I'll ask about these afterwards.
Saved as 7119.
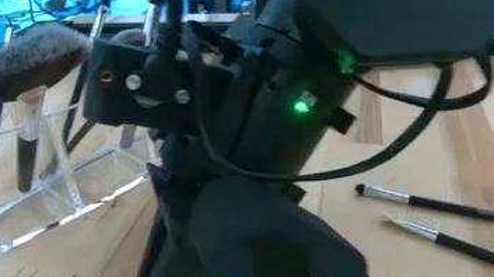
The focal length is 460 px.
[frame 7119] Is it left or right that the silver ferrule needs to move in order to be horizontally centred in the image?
left

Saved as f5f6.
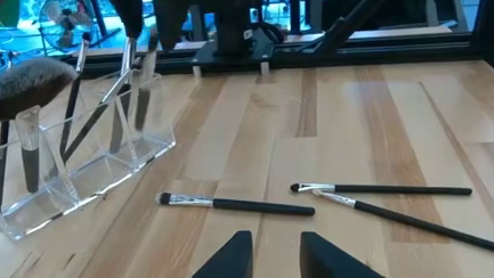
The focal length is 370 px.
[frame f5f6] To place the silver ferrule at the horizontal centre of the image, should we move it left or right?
right

